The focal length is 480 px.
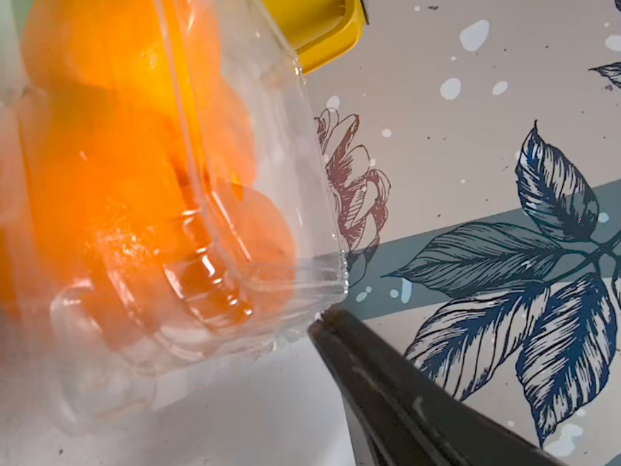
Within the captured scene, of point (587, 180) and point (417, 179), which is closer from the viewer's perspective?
point (587, 180)

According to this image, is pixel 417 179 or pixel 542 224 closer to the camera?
pixel 542 224

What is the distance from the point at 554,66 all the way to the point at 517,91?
0.039 m

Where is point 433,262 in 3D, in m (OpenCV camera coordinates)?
(0.141, 0.037, 0.633)

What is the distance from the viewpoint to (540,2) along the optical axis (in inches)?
24.86

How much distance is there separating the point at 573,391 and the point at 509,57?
0.359 m

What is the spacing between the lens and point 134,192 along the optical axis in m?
0.119

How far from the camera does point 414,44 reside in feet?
2.188

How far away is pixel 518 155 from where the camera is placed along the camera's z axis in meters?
0.616

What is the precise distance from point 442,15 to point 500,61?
0.296 ft

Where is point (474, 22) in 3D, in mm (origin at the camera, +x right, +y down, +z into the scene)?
(183, -231, 650)

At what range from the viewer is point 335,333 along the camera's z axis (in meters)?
0.110

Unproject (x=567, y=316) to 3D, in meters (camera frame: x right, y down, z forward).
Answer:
(0.268, 0.090, 0.588)

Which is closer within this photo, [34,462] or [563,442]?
[34,462]

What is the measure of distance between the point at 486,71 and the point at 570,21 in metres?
0.088

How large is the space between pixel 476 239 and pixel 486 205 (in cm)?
3.8

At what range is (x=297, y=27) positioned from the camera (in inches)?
17.45

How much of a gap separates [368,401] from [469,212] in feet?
1.801

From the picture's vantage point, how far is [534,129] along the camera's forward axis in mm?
614

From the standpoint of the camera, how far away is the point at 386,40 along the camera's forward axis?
2.229 ft

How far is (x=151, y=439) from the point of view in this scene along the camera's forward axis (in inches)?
7.89
